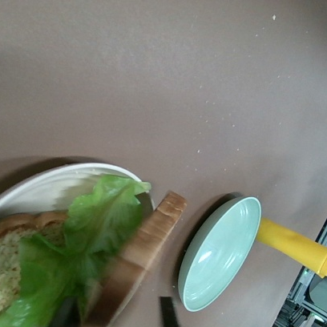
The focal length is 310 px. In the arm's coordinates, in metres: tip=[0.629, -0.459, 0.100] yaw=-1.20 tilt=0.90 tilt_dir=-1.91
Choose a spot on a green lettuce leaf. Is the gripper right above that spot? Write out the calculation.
Green lettuce leaf: at (79, 240)
Where the gripper would land: (114, 308)
Offset right in the image: about 0.028 m (measured in the arm's xy plane; from this camera angle, the point appears left of the landing spot)
Offset up in the image: about -0.019 m (measured in the arm's xy plane; from this camera angle, the point appears above the landing spot)
Image right, in the arm's axes = (cos(yaw), sin(yaw)) = (cos(-1.20), sin(-1.20)) = (0.362, -0.932)
Image up, in the arm's axes = (-sin(yaw), cos(yaw)) = (0.932, 0.362)
Move = offset right * image right + offset up * image up = 0.028 * (0.362, -0.932) + (-0.019) * (0.932, 0.362) = (-0.008, -0.033) m
Target = tip + move = (0.629, -0.459) + (-0.008, -0.033) = (0.621, -0.492) m
Length of the move = sqrt((-0.008)^2 + (-0.033)^2) = 0.034 m
Lined up (within 0.02 m)? 0.034 >= 0.02, so no
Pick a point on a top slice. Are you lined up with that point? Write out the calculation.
Top slice: at (136, 257)
Where the gripper would land: (114, 308)
Offset right in the image: about 0.022 m
Offset up in the image: about 0.020 m
Image right, in the arm's axes = (cos(yaw), sin(yaw)) = (cos(-1.20), sin(-1.20)) = (0.362, -0.932)
Image up, in the arm's axes = (-sin(yaw), cos(yaw)) = (0.932, 0.362)
Move = offset right * image right + offset up * image up = 0.022 * (0.362, -0.932) + 0.020 * (0.932, 0.362) = (0.027, -0.013) m
Target = tip + move = (0.629, -0.459) + (0.027, -0.013) = (0.656, -0.472) m
Length of the move = sqrt(0.027^2 + (-0.013)^2) = 0.030 m
Lined up (within 0.02 m)? 0.030 >= 0.02, so no
